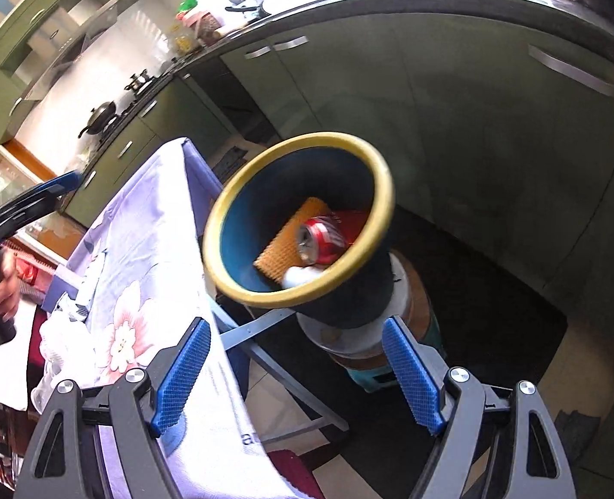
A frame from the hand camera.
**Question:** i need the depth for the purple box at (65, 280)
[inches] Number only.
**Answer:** 12.2

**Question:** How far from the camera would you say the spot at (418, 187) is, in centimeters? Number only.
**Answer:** 71.6

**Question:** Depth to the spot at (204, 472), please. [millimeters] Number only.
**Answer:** 137

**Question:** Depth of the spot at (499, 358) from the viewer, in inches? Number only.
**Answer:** 22.6

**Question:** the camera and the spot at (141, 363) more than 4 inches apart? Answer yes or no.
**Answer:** Yes

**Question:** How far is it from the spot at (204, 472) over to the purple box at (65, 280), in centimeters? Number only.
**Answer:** 39.6

